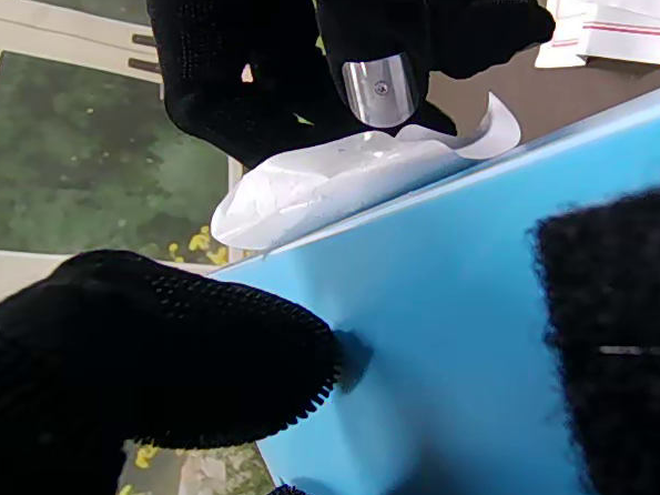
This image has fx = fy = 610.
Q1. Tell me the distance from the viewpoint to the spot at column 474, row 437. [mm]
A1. 80 mm or so.

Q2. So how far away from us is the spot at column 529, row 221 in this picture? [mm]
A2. Around 65 mm.

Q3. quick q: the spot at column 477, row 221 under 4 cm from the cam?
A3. no

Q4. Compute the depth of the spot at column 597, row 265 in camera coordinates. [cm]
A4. The depth is 5.9 cm.

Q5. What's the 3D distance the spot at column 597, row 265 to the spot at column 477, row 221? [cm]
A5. 1.7 cm or so.

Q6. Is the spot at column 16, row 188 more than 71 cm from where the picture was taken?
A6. no

